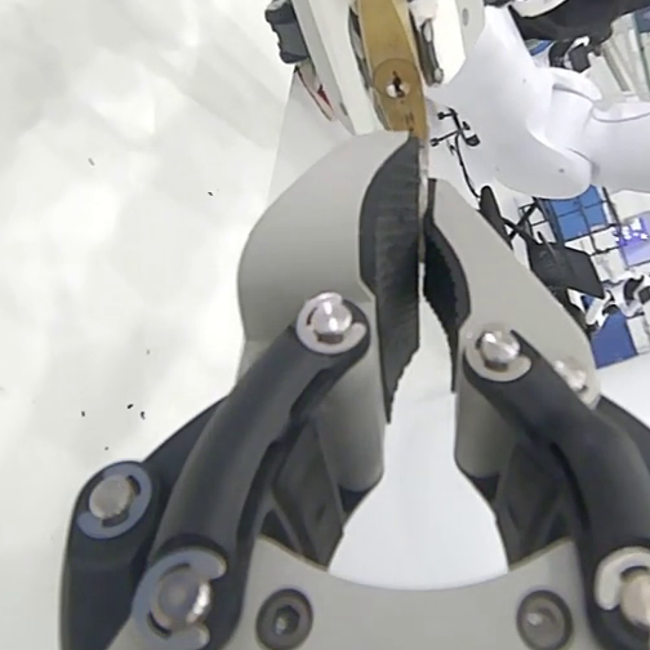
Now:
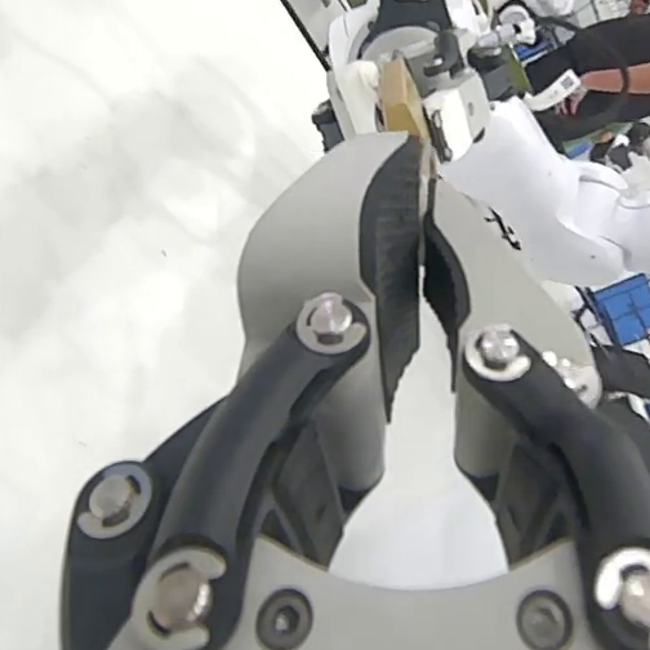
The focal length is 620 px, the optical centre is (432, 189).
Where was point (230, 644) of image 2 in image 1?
on the gripper
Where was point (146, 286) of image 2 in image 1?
[70, 202]
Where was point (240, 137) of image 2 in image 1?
[181, 24]
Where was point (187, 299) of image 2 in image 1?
[121, 215]
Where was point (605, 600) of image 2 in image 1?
on the gripper
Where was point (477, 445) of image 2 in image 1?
on the gripper
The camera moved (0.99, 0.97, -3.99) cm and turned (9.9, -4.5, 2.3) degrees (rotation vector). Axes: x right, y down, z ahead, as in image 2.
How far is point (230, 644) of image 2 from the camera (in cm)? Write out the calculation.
In image 1: it moves with the camera, so can't triangulate
Depth by eye ≈ 5.7 cm
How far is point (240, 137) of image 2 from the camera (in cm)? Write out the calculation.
In image 1: (181, 24)
Lens distortion: small
Without the rotation = (181, 24) rotated by (-9.9, 4.5, -2.3) degrees = (238, 146)
Parallax in y = 146 − 137 = 9 px, too small to triangulate
Depth by eye ≈ 49.9 cm
